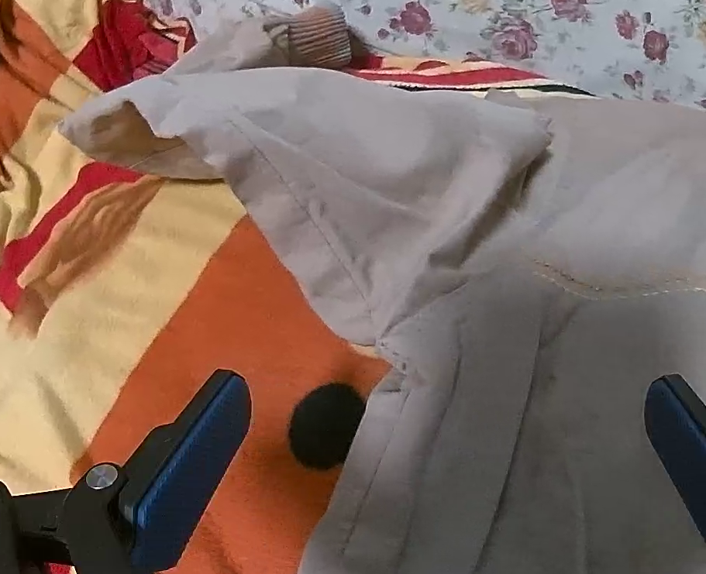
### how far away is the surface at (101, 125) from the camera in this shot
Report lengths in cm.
About 17.9 cm

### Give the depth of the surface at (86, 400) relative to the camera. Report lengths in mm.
About 183 mm

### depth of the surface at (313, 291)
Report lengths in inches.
About 7.2 in

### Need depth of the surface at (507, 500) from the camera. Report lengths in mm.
About 132 mm

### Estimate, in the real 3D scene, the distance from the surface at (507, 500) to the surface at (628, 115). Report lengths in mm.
About 236 mm

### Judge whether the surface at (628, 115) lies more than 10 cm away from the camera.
Yep

